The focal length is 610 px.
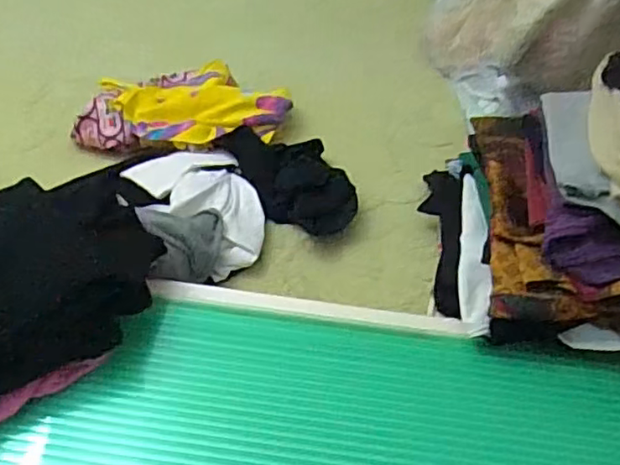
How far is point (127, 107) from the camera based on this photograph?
3.024 ft

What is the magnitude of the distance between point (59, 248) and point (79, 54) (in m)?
0.655

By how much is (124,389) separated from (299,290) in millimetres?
260

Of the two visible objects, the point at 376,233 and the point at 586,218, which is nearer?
the point at 586,218

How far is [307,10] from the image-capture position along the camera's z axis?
132.1 cm

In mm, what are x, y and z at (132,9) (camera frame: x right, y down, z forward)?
(-379, -477, 1282)

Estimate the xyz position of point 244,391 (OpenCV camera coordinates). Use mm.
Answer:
(-73, 176, 671)

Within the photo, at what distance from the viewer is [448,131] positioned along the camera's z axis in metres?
1.039

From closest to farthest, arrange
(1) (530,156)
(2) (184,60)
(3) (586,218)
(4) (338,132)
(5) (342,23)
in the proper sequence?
(3) (586,218) < (1) (530,156) < (4) (338,132) < (2) (184,60) < (5) (342,23)

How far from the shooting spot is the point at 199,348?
26.07 inches

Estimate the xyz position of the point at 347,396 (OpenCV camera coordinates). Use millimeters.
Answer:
(42, 183, 681)

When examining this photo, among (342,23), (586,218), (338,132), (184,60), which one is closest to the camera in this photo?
(586,218)

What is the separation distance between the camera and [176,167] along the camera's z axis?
2.811 feet

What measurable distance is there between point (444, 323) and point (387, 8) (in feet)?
2.933

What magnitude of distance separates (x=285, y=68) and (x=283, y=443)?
0.694 meters

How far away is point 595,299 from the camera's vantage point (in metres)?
0.629

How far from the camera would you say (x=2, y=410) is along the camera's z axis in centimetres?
55.6

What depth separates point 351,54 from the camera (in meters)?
1.201

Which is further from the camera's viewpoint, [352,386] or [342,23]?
[342,23]

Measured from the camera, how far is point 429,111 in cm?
107.7

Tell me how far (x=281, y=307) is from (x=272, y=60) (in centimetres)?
59.7

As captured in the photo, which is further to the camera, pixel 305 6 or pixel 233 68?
pixel 305 6

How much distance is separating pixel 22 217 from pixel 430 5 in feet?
3.431
